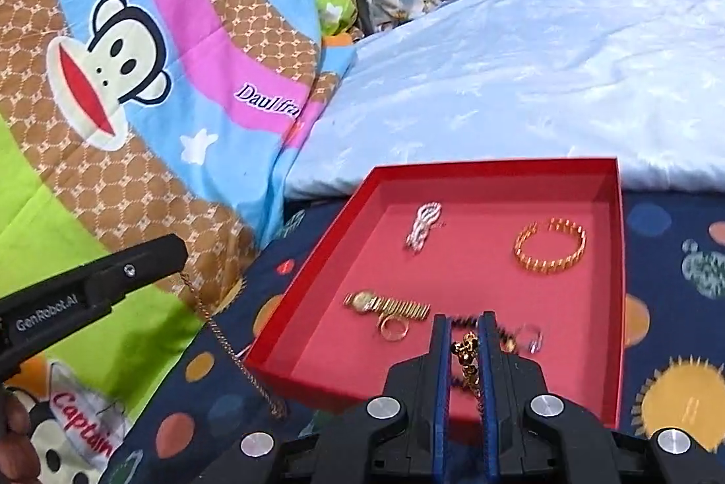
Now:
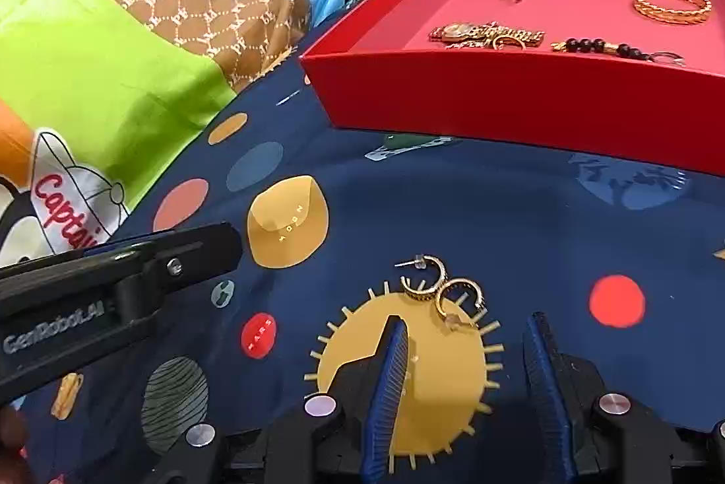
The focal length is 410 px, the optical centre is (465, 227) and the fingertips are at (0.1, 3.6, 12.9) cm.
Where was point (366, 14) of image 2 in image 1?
[291, 300]
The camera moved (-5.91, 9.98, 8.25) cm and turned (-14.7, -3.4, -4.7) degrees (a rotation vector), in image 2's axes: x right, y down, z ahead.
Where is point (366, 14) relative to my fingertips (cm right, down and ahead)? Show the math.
In image 1: (291, 300)
Lens distortion: too large to triangulate
Estimated depth ≈ 21.8 cm
Right of the camera ≈ -6.0 cm
Down from the camera ≈ -12.8 cm
From the fingertips = (right, down, depth) - fingertips = (-6.0, -12.8, 21.8) - (0.1, 3.6, 12.9) = (-6.1, -16.4, 8.9) cm
If I closed now, would that point be between the fingertips? no
